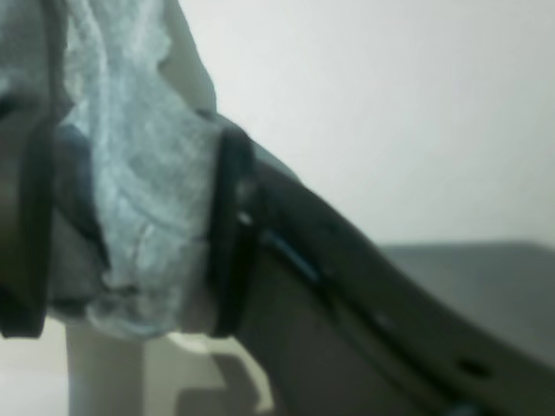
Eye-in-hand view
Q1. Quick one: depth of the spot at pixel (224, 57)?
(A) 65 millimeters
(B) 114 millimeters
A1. (B)

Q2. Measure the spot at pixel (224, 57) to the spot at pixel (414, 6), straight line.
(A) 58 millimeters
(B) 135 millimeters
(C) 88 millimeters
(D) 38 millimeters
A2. (D)

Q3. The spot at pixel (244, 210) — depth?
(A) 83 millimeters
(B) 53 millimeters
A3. (A)

